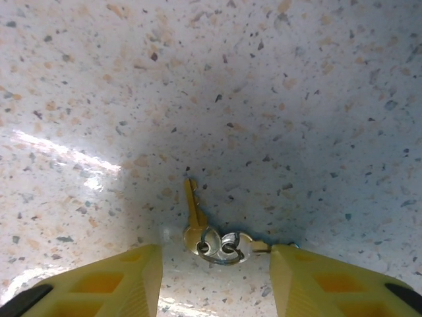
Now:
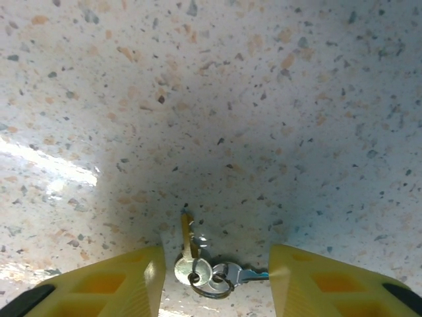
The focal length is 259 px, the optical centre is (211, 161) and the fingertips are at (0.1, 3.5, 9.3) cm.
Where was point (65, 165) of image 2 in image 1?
[67, 130]
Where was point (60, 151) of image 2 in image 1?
[62, 116]
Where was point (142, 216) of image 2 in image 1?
[145, 181]
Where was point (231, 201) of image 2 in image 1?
[235, 164]
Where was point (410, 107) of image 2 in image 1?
out of view
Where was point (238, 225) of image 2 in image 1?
[244, 190]
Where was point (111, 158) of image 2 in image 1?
[110, 122]
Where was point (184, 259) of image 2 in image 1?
[191, 228]
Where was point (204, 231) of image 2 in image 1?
[209, 196]
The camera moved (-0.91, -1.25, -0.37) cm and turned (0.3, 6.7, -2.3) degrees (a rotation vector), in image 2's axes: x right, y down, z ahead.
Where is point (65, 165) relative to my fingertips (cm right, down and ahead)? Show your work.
Match in image 1: (67, 130)
Lens distortion: small
Without the rotation = (67, 130) rotated by (-0.3, -6.7, 2.3) degrees = (26, 122)
Parallax in y = 122 - 165 = -43 px
Pixels from centre = 122 - 161 = -39 px
Depth = (focal length · move down - pixels from centre · move ahead) / parallax = (259 · (-1.25) - (-39) · (-0.37)) / (-43) = (-323.75 - 14.43) / (-43) = -338.18 / (-43) = 7.9 cm
Right of the camera = (x - centre x) · depth / focal length = (65 - 211) · 7.9 / 259 = -4.5 cm
Down from the camera = (y - centre y) · depth / focal length = (165 - 161) · 7.9 / 259 = 0.1 cm
Offset = (right, down, depth) - fingertips = (-4.5, 0.1, 7.9) - (0.1, 3.5, 9.3) = (-4.6, -3.4, -1.4) cm
Would the fingertips close on that exact spot? no
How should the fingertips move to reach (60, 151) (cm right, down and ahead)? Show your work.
Match in image 1: (62, 116)
Lens distortion: small
Without the rotation = (62, 116) rotated by (-0.3, -6.7, 2.3) degrees = (21, 107)
Parallax in y = 107 - 151 = -44 px
Pixels from centre = 107 - 161 = -54 px
Depth = (focal length · move down - pixels from centre · move ahead) / parallax = (259 · (-1.25) - (-54) · (-0.37)) / (-44) = (-323.75 - 19.98) / (-44) = -343.73 / (-44) = 7.8 cm
Right of the camera = (x - centre x) · depth / focal length = (60 - 211) · 7.8 / 259 = -4.5 cm
Down from the camera = (y - centre y) · depth / focal length = (151 - 161) · 7.8 / 259 = -0.3 cm
Offset = (right, down, depth) - fingertips = (-4.5, -0.3, 7.8) - (0.1, 3.5, 9.3) = (-4.6, -3.8, -1.5) cm
Would the fingertips close on that exact spot? no
